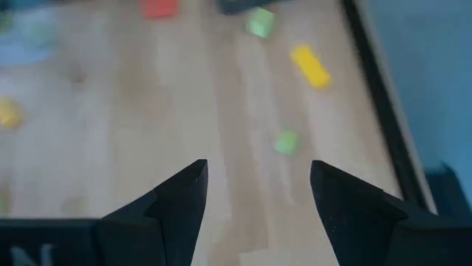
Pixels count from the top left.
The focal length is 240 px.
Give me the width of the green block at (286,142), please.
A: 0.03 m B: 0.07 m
A

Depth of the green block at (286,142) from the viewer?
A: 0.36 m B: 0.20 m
A

